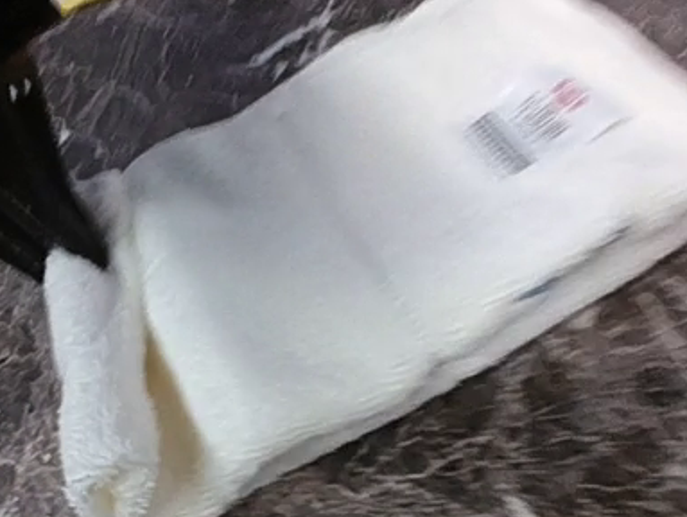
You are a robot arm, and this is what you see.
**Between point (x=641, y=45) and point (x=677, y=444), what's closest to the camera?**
point (x=677, y=444)

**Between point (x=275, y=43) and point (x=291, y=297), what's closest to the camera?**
point (x=291, y=297)

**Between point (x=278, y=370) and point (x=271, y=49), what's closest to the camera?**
point (x=278, y=370)

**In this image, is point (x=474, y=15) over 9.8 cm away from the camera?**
yes

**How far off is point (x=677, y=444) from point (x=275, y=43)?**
about 20.4 cm

